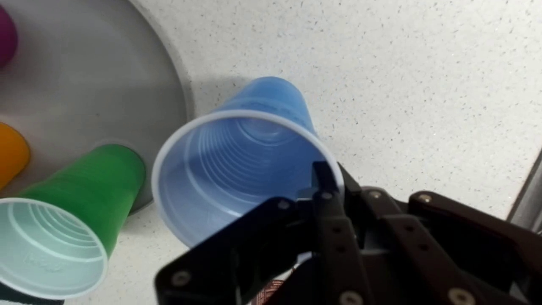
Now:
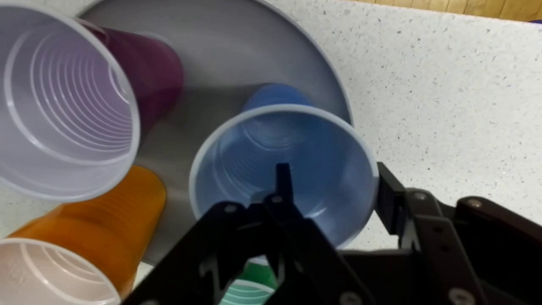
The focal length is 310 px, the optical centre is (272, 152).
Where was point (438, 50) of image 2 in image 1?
out of view
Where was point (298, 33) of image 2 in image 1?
out of view
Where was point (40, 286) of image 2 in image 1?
out of view
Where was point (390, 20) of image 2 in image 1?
out of view
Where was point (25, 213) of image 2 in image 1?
out of view
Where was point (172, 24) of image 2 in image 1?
out of view
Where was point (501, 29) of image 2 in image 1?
out of view
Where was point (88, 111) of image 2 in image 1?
out of view
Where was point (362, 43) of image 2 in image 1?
out of view
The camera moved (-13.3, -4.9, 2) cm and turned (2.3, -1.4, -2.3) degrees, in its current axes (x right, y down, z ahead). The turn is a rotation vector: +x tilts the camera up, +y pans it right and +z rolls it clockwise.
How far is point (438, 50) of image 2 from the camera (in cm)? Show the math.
Same point in image 1: out of view, so can't triangulate
Estimated depth ≈ 23.7 cm
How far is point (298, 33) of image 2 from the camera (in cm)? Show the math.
Same point in image 1: out of view, so can't triangulate
Estimated depth ≈ 23.3 cm
